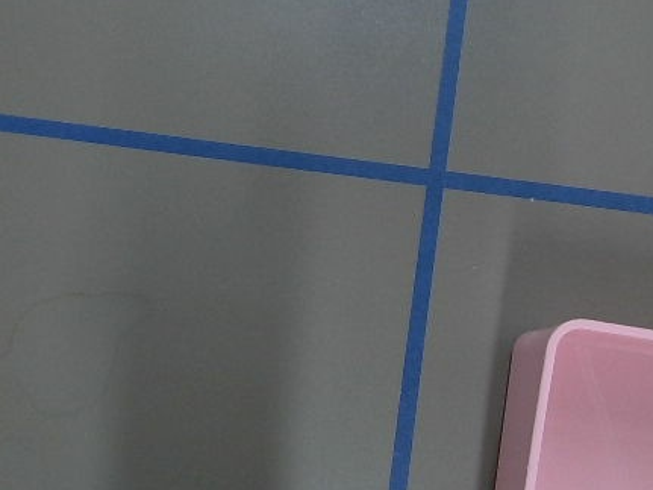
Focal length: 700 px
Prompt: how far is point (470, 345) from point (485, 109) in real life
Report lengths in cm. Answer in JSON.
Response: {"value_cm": 13.7}

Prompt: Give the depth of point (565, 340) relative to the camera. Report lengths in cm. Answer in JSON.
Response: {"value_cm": 39.3}

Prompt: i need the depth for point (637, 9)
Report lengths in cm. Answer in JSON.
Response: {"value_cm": 40.8}

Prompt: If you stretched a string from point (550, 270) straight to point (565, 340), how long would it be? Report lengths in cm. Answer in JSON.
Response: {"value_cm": 4.0}

